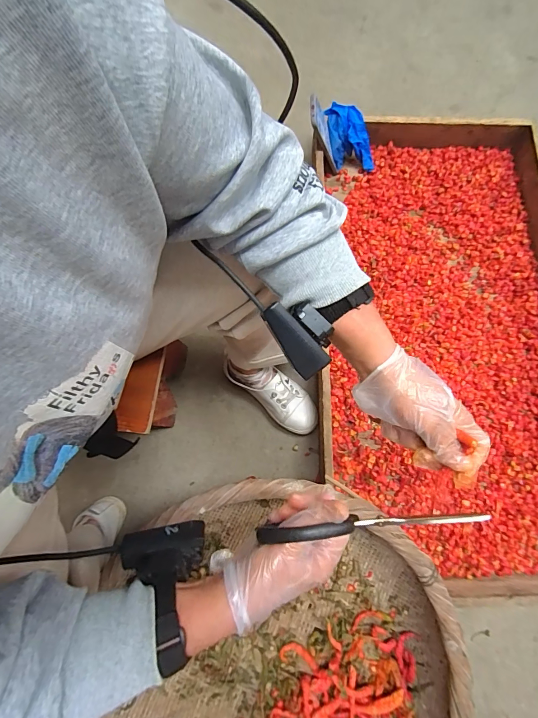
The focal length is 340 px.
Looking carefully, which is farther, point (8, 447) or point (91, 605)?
point (91, 605)

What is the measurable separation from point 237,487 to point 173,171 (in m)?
0.407

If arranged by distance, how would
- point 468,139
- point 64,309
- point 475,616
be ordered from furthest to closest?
1. point 468,139
2. point 475,616
3. point 64,309

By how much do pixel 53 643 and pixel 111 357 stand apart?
199 mm

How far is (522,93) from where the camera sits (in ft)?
2.802

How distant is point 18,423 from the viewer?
0.223 m

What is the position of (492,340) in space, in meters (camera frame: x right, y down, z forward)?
(0.476, -0.043, 0.693)

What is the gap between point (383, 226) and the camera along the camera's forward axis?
753 mm

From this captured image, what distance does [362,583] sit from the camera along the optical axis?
21.78 inches

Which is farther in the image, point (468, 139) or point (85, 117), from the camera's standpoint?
point (468, 139)

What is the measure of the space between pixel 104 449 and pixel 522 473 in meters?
0.720

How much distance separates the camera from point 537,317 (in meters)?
0.682

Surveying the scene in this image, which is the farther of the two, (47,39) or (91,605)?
(91,605)

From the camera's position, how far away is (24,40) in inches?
4.70

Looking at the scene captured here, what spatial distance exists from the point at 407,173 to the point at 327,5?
0.666 meters

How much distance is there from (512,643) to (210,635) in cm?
68.7

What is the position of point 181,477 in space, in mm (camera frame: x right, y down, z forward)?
(-174, 238, 724)

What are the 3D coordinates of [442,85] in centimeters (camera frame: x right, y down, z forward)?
(47.3, -74.3, 86.2)

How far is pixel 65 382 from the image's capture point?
222 mm

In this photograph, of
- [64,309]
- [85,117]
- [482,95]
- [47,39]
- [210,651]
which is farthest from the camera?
[482,95]

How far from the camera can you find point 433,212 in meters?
0.754

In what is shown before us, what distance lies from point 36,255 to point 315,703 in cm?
66.4

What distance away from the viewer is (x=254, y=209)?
258 millimetres
